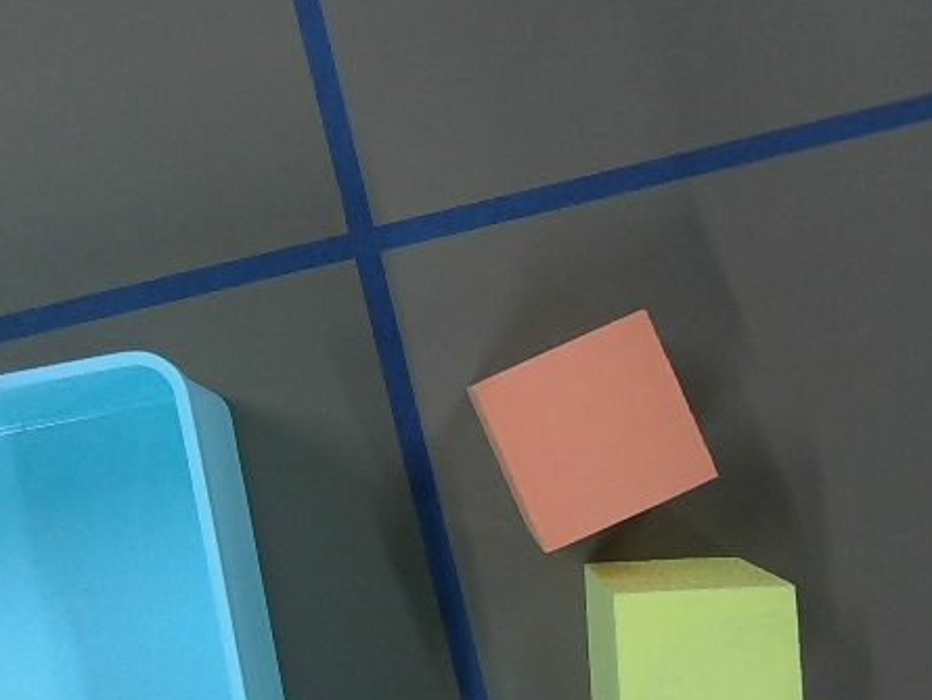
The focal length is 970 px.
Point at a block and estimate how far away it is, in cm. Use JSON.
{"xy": [696, 638], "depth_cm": 32.3}
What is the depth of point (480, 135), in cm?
37.9
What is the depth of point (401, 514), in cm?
38.1
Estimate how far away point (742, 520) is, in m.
0.38
